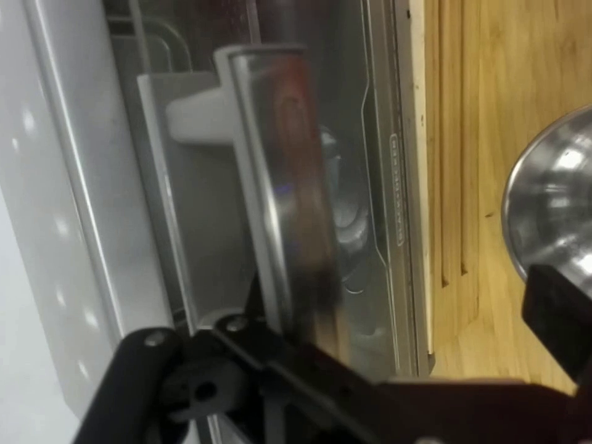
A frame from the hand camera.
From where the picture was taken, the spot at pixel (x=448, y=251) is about 0.290m away.
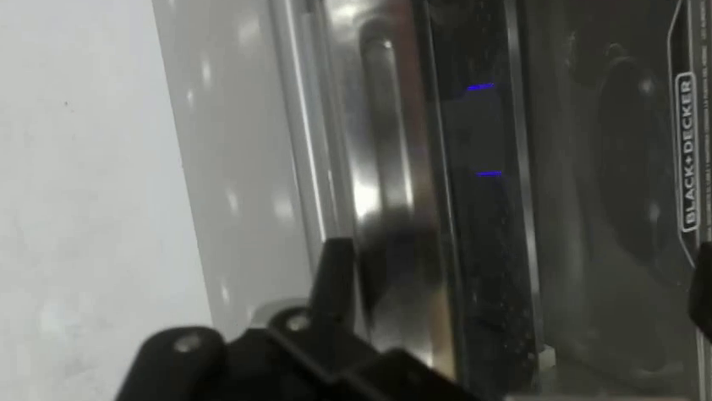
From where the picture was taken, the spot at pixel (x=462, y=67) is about 0.365m away.
